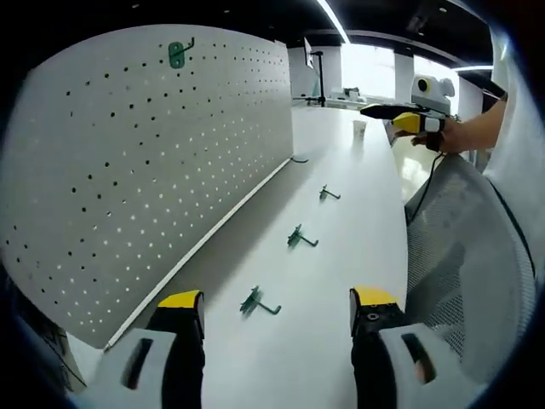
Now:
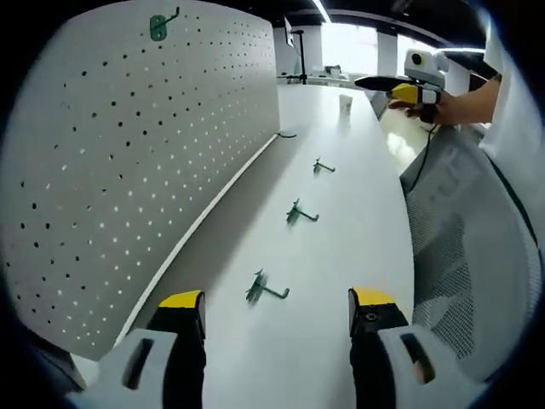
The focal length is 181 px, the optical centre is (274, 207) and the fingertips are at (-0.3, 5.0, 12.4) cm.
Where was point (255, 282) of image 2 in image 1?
[250, 296]
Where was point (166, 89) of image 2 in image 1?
[183, 115]
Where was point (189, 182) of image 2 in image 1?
[201, 201]
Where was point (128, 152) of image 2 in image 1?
[146, 169]
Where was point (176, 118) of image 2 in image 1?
[193, 141]
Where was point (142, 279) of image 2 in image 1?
[150, 282]
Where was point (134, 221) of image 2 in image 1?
[148, 230]
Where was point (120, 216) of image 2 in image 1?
[135, 223]
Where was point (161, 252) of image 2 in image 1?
[169, 261]
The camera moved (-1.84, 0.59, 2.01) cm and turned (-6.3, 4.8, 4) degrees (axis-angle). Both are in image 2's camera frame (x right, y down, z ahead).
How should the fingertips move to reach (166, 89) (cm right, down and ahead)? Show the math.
In image 1: (183, 115)
Lens distortion: too large to triangulate
Depth ≈ 15.9 cm
Right of the camera ≈ -13.6 cm
Down from the camera ≈ -14.8 cm
From the fingertips = (right, down, depth) - fingertips = (-13.6, -14.8, 15.9) - (-0.3, 5.0, 12.4) = (-13.3, -19.8, 3.5) cm
Would the fingertips close on that exact spot? no
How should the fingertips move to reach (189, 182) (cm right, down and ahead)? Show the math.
In image 1: (201, 201)
Lens distortion: small
Corrected for the turn = (201, 201) rotated by (6.3, -4.8, -4) degrees = (181, 186)
Parallax in x = 181 - 189 = -8 px, too small to triangulate
Depth ≈ 25.3 cm
Right of the camera ≈ -13.1 cm
Down from the camera ≈ -3.9 cm
From the fingertips = (right, down, depth) - fingertips = (-13.1, -3.9, 25.3) - (-0.3, 5.0, 12.4) = (-12.8, -8.9, 12.9) cm
Would the fingertips close on that exact spot? no
